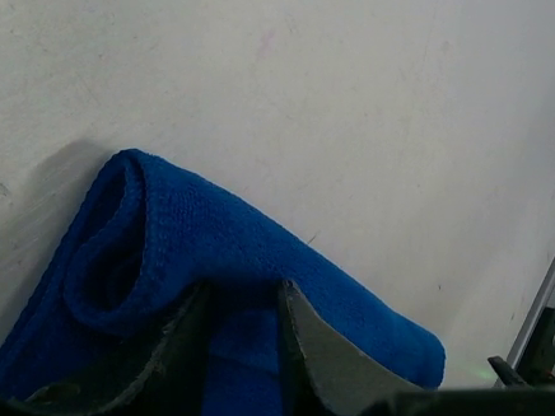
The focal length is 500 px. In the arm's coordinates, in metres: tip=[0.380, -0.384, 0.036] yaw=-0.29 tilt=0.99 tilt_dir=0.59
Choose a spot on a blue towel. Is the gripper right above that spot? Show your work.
Blue towel: at (153, 230)
Spot straight below the gripper: (243, 284)
Error right in the image ≈ -0.030 m
Error up in the image ≈ 0.021 m
Image right, in the arm's axes = (cos(yaw), sin(yaw)) = (cos(-0.29), sin(-0.29)) = (0.958, -0.286)
Image up, in the arm's axes = (-sin(yaw), cos(yaw)) = (0.286, 0.958)
Move = error right × image right + error up × image up = -0.030 × (0.958, -0.286) + 0.021 × (0.286, 0.958) = (-0.023, 0.029) m
Goal = tip + move = (0.380, -0.384) + (-0.023, 0.029) = (0.357, -0.355) m
Length of the move = √((-0.023)² + 0.029²) = 0.037 m
Lined up (within 0.02 m)? 0.037 ≥ 0.02, so no
